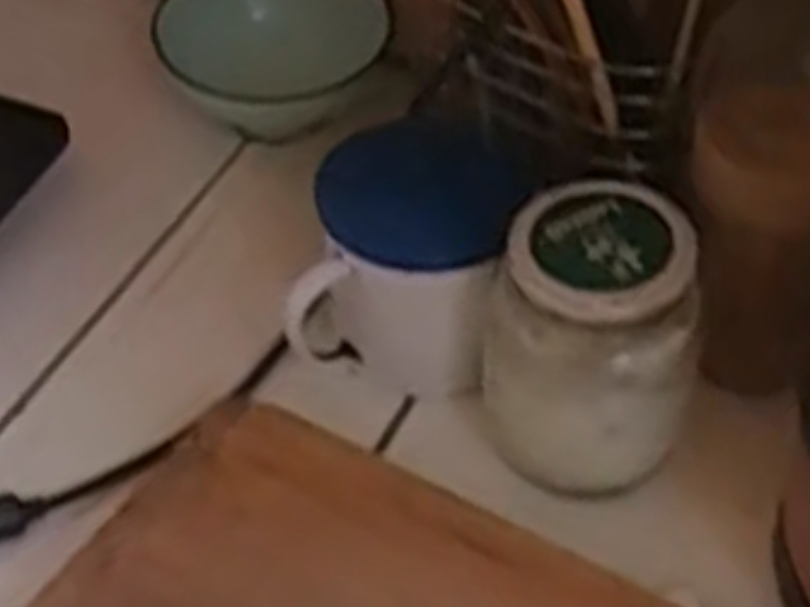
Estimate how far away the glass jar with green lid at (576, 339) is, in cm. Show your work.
Opposite edges: (590, 180), (590, 498)
True span: about 13.1 cm
Span in the image = 498 - 180 = 318 px
Focal length: about 1650 px
Depth = focal length * true span / span in the image = 1650 * 13.1 / 318 = 68.0 cm
